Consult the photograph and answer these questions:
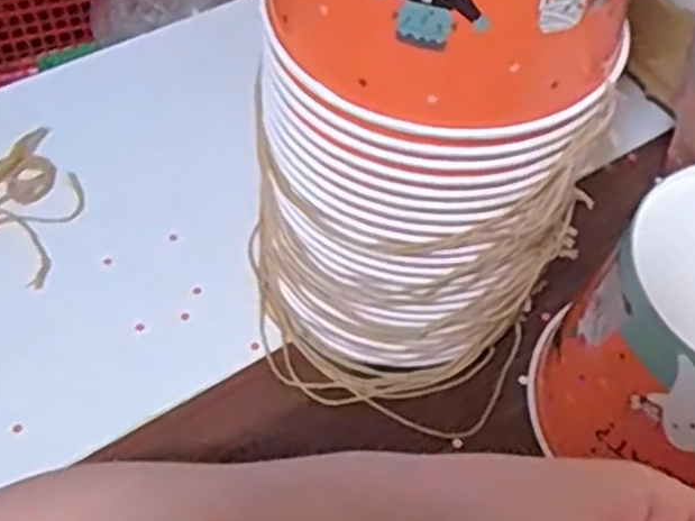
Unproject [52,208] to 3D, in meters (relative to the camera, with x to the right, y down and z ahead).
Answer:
(-0.186, -0.033, 0.557)

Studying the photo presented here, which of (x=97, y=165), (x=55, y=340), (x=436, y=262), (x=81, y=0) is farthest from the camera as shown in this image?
(x=81, y=0)

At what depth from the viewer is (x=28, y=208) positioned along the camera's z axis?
553mm

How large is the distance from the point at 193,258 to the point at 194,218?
0.101 ft

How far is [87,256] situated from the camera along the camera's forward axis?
1.756 ft

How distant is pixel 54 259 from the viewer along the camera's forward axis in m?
0.54

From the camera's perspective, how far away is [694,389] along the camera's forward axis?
1.207ft

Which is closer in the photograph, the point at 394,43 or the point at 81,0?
the point at 394,43

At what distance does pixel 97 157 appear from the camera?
0.58 metres

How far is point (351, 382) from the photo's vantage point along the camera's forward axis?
49.1 centimetres

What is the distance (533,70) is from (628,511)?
0.550ft

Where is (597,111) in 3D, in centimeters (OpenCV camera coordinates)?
(10.9, -6.5, 37.8)

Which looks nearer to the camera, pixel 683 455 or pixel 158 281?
pixel 683 455

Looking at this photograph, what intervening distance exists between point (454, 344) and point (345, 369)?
6.5cm

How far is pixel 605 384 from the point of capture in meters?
0.41

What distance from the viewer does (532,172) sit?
0.38m

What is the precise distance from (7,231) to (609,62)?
371mm

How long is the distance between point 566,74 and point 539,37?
0.100 ft

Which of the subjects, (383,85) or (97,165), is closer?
(383,85)

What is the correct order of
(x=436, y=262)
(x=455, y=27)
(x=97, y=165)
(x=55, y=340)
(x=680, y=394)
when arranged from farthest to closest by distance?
(x=97, y=165), (x=55, y=340), (x=436, y=262), (x=680, y=394), (x=455, y=27)

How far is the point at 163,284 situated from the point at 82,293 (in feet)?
0.15

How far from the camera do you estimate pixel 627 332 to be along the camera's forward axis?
0.39 meters

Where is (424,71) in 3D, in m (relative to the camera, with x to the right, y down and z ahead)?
(0.030, -0.073, 0.337)
